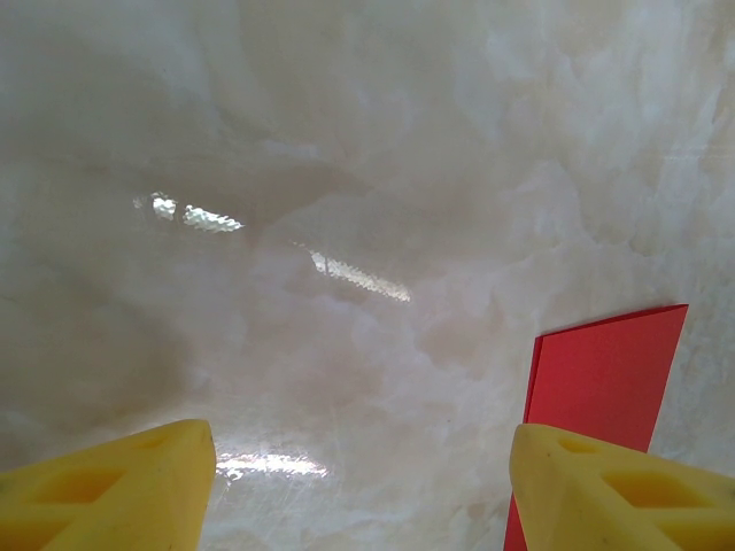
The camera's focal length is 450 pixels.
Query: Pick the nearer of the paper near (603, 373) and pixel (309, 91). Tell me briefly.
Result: Pixel (309, 91), it seems.
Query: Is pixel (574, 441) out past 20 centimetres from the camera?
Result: No.
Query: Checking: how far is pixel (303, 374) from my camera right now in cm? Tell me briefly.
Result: 11.8 centimetres from the camera.
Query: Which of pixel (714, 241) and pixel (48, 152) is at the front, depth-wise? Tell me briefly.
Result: It looks like pixel (48, 152) is nearer.
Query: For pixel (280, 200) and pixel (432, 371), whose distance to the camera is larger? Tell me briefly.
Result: The more distant is pixel (432, 371).
